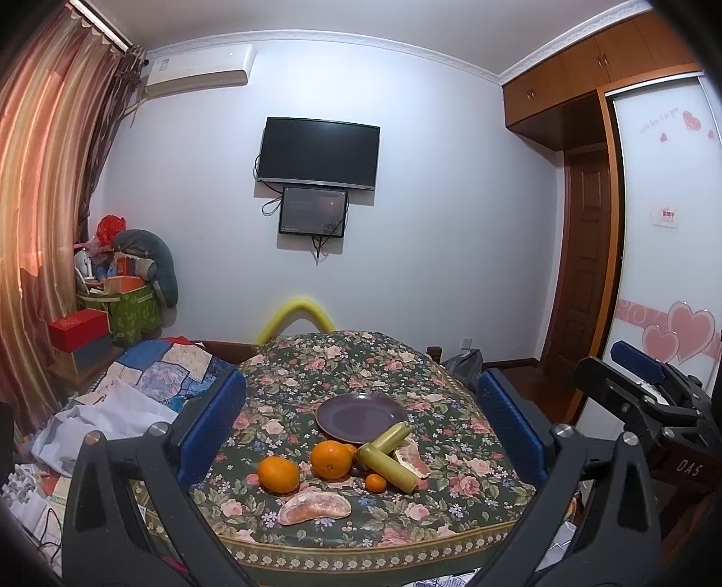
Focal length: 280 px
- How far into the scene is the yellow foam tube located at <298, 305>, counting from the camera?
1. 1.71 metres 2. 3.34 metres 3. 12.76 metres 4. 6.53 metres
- 1.
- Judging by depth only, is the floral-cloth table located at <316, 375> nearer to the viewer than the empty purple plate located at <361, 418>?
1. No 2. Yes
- 1.
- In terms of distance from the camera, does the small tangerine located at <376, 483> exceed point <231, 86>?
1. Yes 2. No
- 2.
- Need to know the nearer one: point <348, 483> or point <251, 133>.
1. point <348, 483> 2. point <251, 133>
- 1.
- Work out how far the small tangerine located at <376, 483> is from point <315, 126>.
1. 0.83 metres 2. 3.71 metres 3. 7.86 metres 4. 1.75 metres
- 4.
